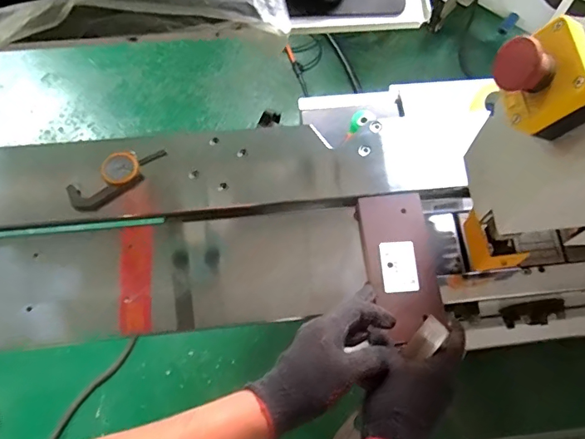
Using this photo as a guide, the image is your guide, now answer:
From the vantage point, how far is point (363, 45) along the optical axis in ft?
6.039

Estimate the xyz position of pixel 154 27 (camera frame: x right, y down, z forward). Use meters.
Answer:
(-0.142, -0.198, 0.498)

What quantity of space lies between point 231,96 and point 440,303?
145.7 centimetres

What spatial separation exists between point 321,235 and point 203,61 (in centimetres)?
111.1

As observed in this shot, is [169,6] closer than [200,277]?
Yes

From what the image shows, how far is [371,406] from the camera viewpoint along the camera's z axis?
0.456 m

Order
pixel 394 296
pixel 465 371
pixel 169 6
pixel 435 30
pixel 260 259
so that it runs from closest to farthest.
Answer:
pixel 169 6
pixel 394 296
pixel 465 371
pixel 435 30
pixel 260 259

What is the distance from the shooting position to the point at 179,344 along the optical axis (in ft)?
4.752

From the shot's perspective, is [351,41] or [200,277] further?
[200,277]

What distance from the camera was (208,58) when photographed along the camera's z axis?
5.959ft

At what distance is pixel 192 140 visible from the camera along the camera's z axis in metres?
0.613

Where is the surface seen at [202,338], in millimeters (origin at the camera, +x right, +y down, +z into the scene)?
(-275, 367, 1469)

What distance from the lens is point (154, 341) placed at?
1.432 m

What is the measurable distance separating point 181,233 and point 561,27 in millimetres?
2316

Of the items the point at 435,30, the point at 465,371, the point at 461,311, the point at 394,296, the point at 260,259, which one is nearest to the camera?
the point at 394,296

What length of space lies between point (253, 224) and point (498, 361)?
1.471 meters

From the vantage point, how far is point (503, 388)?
132.9 cm

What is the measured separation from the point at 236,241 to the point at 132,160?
1.985 metres

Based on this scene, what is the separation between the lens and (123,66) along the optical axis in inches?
70.24

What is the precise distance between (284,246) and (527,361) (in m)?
1.456

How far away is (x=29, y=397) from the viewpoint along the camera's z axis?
1394 millimetres

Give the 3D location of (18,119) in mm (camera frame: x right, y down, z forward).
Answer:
(-995, -366, 1799)
